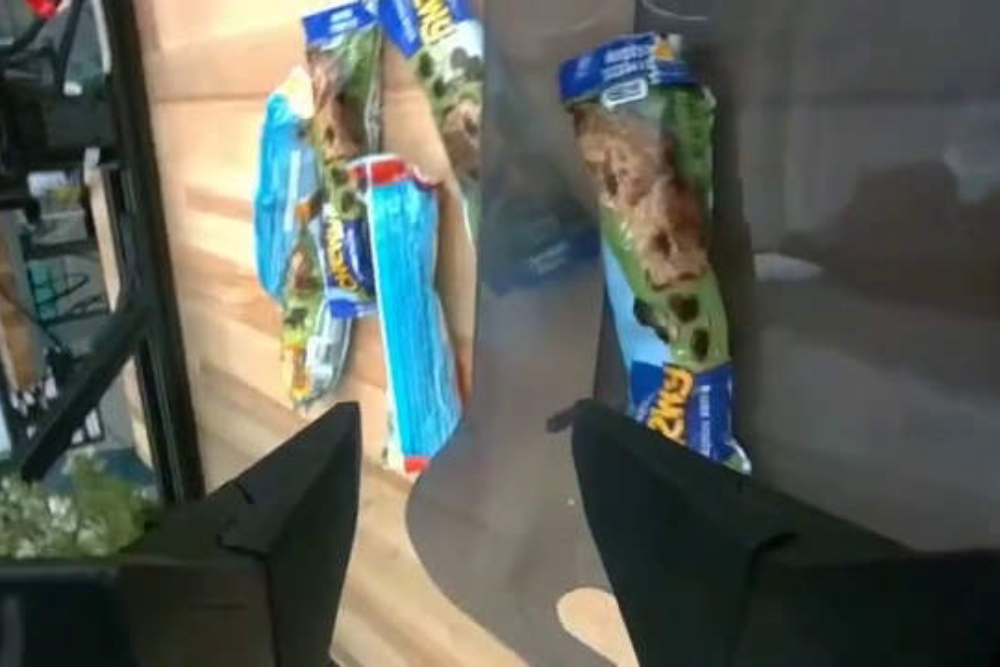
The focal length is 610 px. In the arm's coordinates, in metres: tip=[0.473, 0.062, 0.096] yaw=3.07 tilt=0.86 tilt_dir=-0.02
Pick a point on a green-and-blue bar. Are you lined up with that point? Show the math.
Green-and-blue bar: pixel (669, 241)
Spot straight below the gripper: (681, 328)
Offset right in the picture ≈ -0.007 m
Offset up in the picture ≈ 0.021 m
Picture right, in the arm's axes = (cos(yaw), sin(yaw)) = (cos(3.07), sin(3.07)) = (-0.997, 0.072)
Picture up, in the arm's axes = (-sin(yaw), cos(yaw)) = (-0.072, -0.997)
Move = offset right × picture right + offset up × picture up = -0.007 × (-0.997, 0.072) + 0.021 × (-0.072, -0.997) = (0.005, -0.021) m
New position = tip + move = (0.473, 0.062) + (0.005, -0.021) = (0.478, 0.041) m
Length of the move = √(0.005² + (-0.021)²) = 0.022 m
Lined up (within 0.02 m)? 0.022 ≥ 0.02, so no
